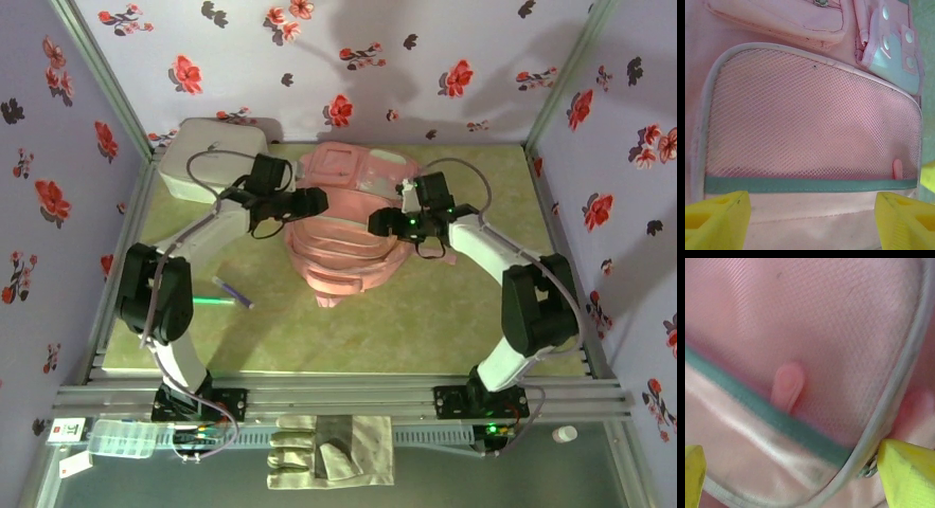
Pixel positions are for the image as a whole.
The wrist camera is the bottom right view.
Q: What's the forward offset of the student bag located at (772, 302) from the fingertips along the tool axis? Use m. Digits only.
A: 0.051
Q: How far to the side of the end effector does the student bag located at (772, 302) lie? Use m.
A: left: 0.009
